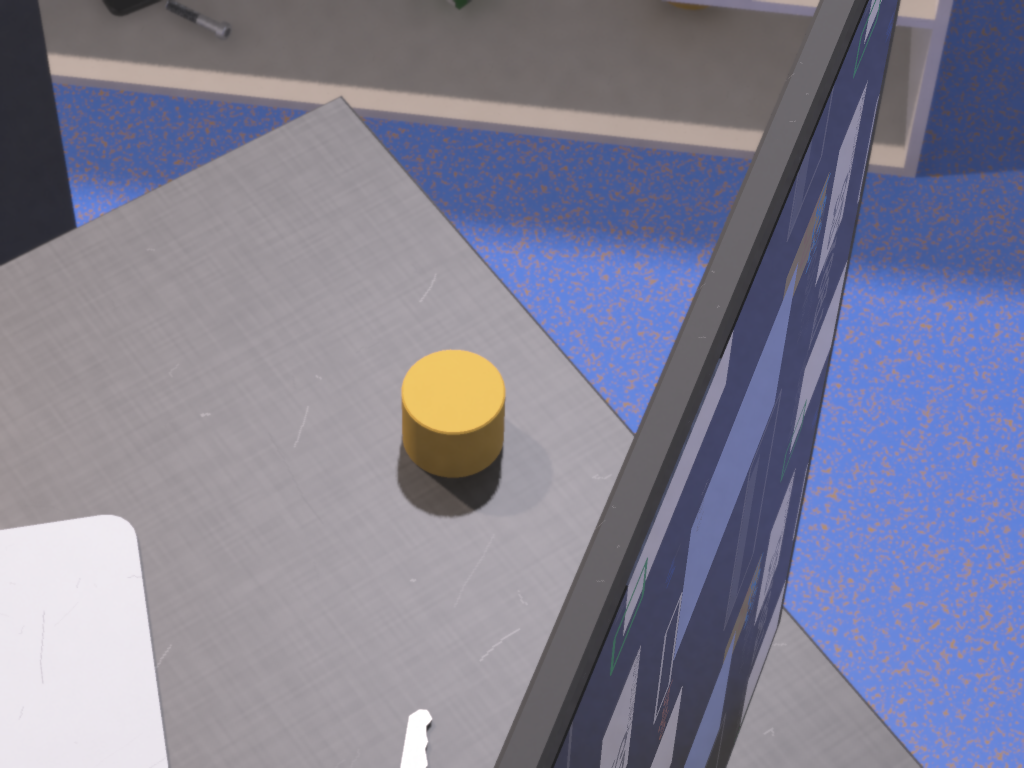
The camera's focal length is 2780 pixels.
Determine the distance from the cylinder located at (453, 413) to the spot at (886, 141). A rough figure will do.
1.3 m
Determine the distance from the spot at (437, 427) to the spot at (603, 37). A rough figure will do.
1.4 m
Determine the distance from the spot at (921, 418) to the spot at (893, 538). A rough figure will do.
0.1 m
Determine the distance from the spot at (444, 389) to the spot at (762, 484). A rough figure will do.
0.3 m
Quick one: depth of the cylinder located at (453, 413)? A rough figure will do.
1.0 m
